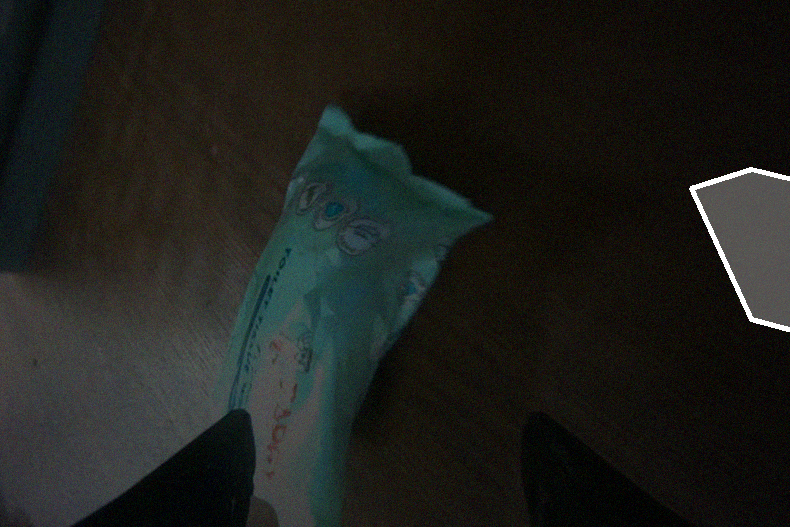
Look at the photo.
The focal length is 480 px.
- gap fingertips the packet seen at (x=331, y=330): 3.6 cm
